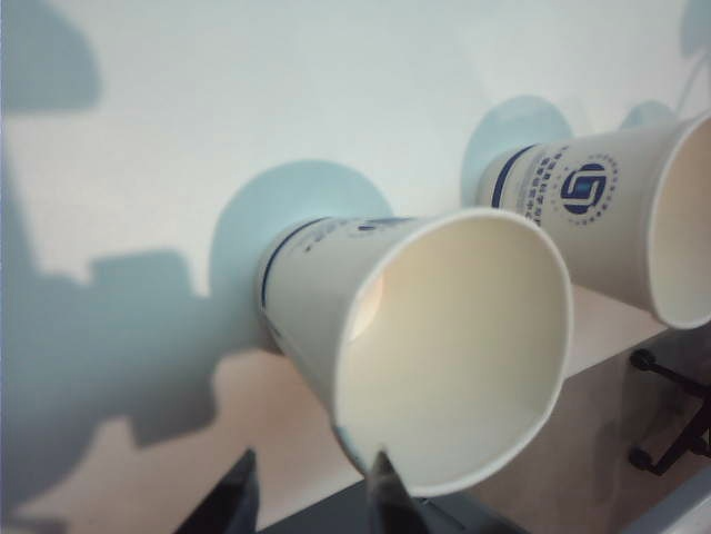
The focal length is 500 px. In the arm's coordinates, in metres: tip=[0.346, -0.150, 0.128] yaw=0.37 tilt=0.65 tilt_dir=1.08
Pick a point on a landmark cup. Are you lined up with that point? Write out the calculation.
Landmark cup: pixel (622, 217)
Where the gripper would land if lowered straight down: (206, 351)
Gap right in the image ≈ 0.113 m
Gap up in the image ≈ 0.050 m
Image right, in the arm's axes = (cos(yaw), sin(yaw)) = (cos(0.37), sin(0.37)) = (0.932, 0.362)
Image up, in the arm's axes = (-sin(yaw), cos(yaw)) = (-0.362, 0.932)
Move = gap right × image right + gap up × image up = 0.113 × (0.932, 0.362) + 0.050 × (-0.362, 0.932) = (0.087, 0.088) m
Target = tip + move = (0.346, -0.150) + (0.087, 0.088) = (0.433, -0.062) m
Distance to move = √(0.087² + 0.088²) = 0.124 m
Lined up (within 0.02 m)? 0.124 ≥ 0.02, so no
